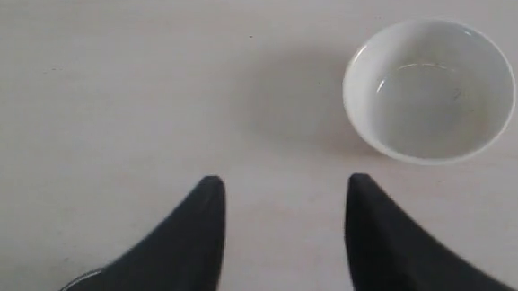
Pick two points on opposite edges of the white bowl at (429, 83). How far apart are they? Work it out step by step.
Real size ~ 12.6 cm
Edges: (343, 91), (514, 91)
Apparent size = 514 - 343 = 171 px
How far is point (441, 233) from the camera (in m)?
0.348
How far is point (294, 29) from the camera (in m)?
0.476
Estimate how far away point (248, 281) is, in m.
0.369
